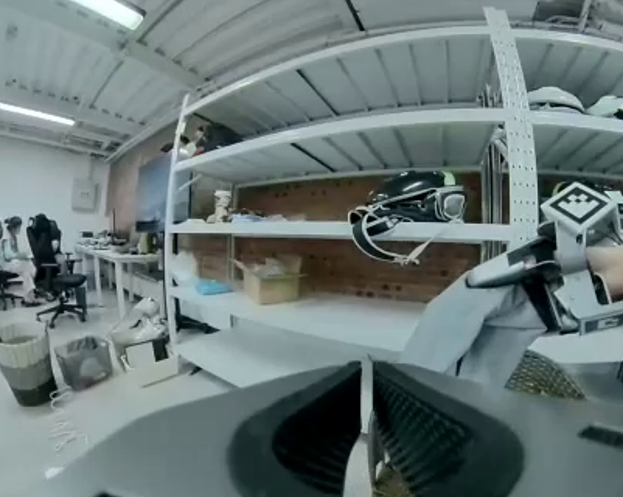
Report the depth value at point [320, 114]. (in m) Answer: 1.55 metres.
What distance is point [222, 152] from the camera at? (in m) Answer: 1.29 metres.
In terms of distance to the camera, which is greater: point [386, 275] or point [415, 134]? Answer: Point [386, 275].
Camera-to-point [323, 89] range? (in m) Answer: 1.26 metres.
Is point [426, 233] located more distant from the camera compared to point [230, 52]? Reply YES or NO. Answer: NO.
Point [320, 114] is how far from point [426, 233]? (in m) Answer: 1.28 metres.
